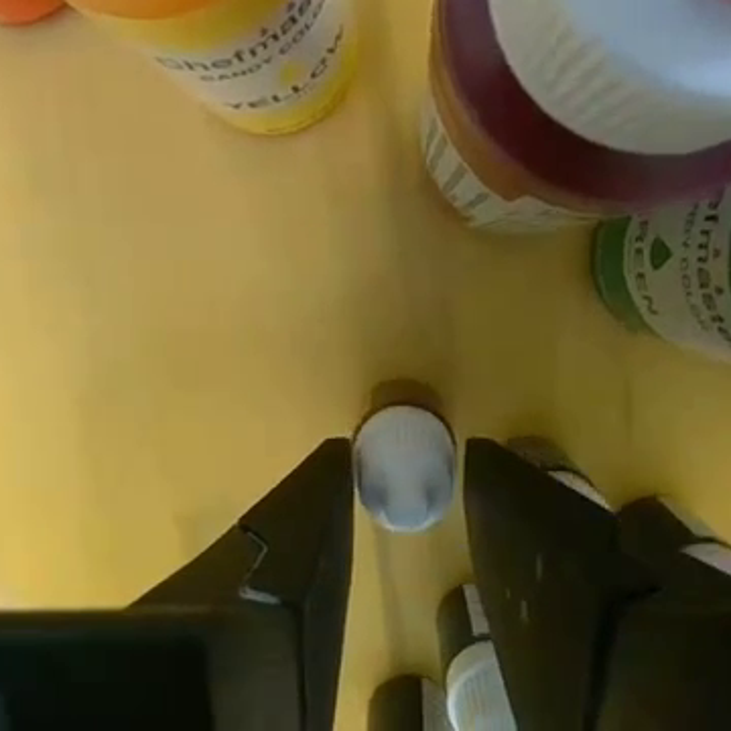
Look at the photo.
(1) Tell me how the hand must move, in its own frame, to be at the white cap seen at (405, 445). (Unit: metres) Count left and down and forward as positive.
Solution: (0.003, -0.008, -0.005)
